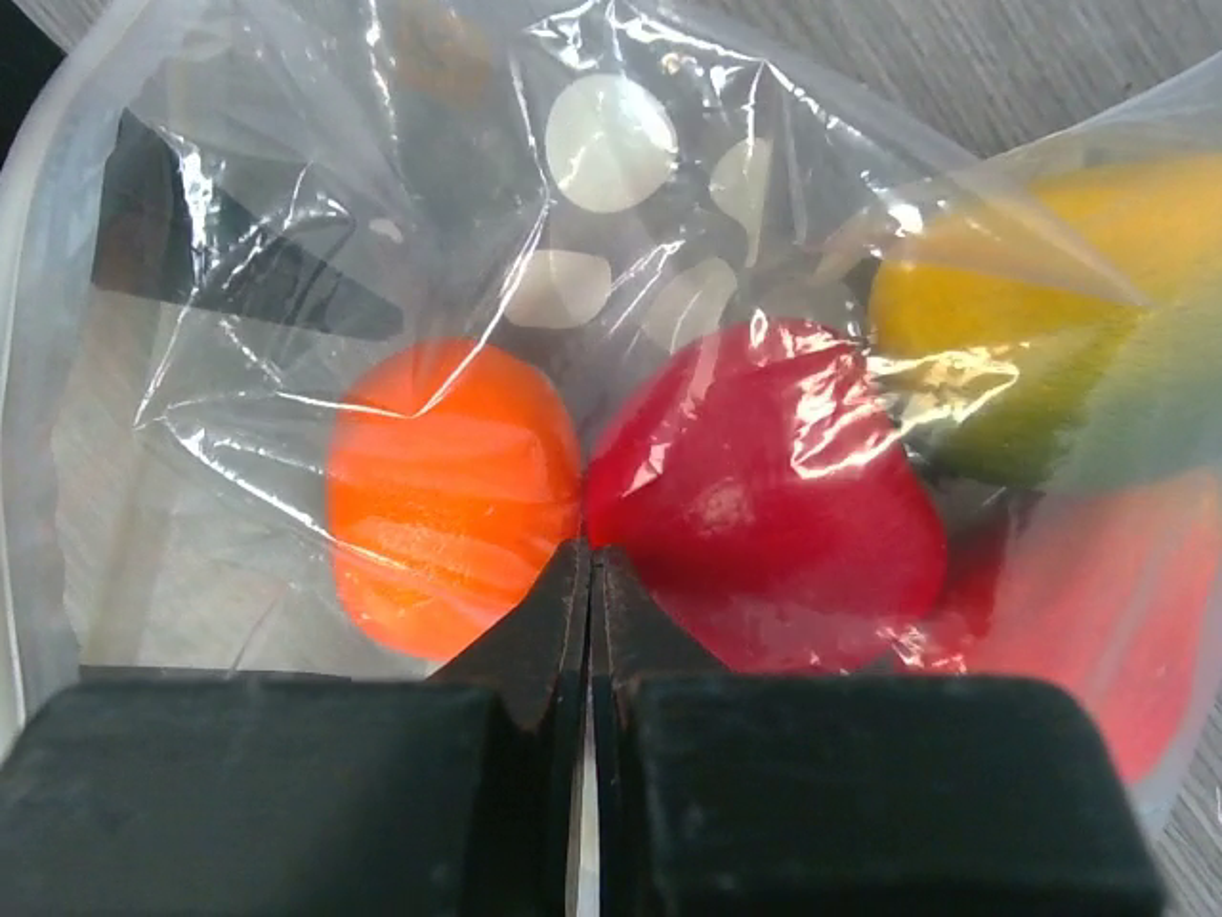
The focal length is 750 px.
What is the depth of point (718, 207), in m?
0.19
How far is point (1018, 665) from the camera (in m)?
0.15
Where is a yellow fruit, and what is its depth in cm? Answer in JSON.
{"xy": [1054, 344], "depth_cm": 14.5}
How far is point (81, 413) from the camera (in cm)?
24.6
